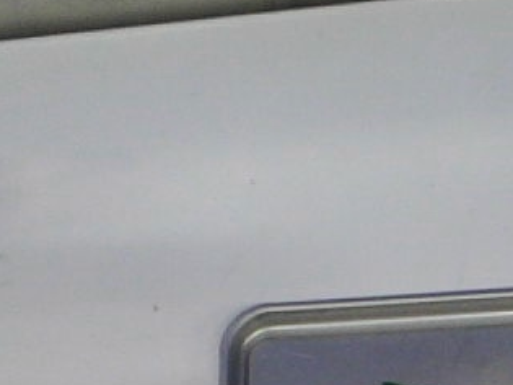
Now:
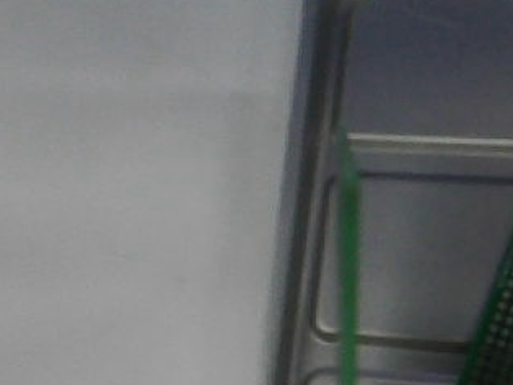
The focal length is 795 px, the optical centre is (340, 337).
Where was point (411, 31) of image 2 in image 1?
[286, 362]
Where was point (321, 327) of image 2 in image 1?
out of view
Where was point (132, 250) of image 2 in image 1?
out of view
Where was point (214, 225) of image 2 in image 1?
out of view
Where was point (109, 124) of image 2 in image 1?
out of view
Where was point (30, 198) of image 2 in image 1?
out of view
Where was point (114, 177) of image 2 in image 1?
out of view
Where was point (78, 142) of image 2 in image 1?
out of view
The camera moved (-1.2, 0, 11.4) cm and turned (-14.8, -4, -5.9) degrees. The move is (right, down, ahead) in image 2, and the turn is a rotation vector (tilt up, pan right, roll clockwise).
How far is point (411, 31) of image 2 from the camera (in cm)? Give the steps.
Same point in image 1: (286, 362)
Lens distortion: small
With the camera's turn undone = (286, 362) rotated by (14.8, 4, 5.9) degrees = (350, 151)
Shift in y = 151 - 31 = 120 px
Pixels from centre = 151 - 337 = -186 px
Depth = (focal length × move down - pixels from centre × move ahead) / shift = (795 × 0 - (-186) × 11.4) / 120 = (0 - (-2120.4)) / 120 = 2120.4 / 120 = 17.7 cm
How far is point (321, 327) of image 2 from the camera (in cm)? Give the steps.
Same point in image 1: out of view, so can't triangulate
Depth ≈ 17.2 cm
